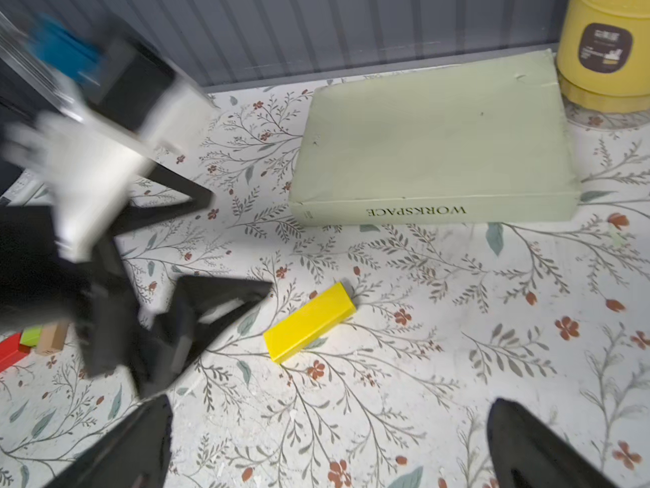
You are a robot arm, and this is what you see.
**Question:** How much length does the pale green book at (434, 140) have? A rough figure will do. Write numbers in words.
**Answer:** twenty-seven centimetres

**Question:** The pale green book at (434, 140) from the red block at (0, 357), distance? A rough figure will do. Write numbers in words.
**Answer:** fifty-seven centimetres

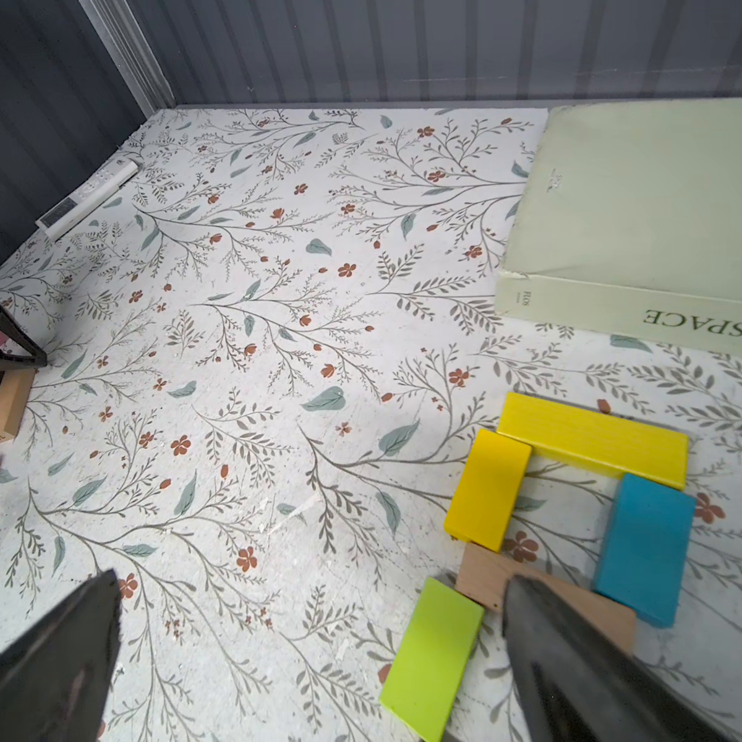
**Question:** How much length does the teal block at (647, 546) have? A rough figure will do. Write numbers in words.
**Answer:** six centimetres

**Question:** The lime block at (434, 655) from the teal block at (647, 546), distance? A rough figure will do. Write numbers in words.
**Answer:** eleven centimetres

